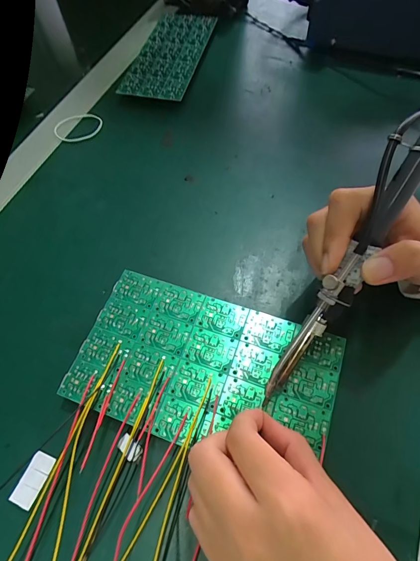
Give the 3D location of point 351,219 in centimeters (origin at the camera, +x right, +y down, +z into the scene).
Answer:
(7.9, -3.4, 19.2)

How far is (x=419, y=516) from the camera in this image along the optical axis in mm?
202

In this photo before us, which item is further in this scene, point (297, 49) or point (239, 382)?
point (297, 49)

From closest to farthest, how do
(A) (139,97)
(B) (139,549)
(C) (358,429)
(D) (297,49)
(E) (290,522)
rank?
(E) (290,522) → (B) (139,549) → (C) (358,429) → (A) (139,97) → (D) (297,49)

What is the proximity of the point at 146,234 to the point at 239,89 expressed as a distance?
21.0 centimetres

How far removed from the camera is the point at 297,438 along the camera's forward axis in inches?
7.64

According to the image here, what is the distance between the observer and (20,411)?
242 mm

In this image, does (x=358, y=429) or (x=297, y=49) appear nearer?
(x=358, y=429)

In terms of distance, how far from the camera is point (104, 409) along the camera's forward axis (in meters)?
0.224

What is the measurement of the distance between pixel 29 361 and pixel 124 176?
0.645ft

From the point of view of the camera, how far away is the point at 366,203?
19.1 centimetres

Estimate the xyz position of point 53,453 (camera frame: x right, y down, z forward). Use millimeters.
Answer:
(-103, 114, 226)

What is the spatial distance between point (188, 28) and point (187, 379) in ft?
1.440

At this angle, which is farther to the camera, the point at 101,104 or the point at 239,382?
the point at 101,104

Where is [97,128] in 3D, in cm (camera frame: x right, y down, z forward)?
(-12.4, -16.8, 37.6)

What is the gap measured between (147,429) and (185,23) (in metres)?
0.483

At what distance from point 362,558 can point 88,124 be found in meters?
0.423

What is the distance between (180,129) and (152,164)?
5.4cm

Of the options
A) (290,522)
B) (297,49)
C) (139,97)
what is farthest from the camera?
(297,49)

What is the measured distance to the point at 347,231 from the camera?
7.58 inches

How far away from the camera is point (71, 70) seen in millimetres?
973

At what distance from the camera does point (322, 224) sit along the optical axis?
20.4 centimetres

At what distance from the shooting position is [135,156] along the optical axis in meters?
0.358
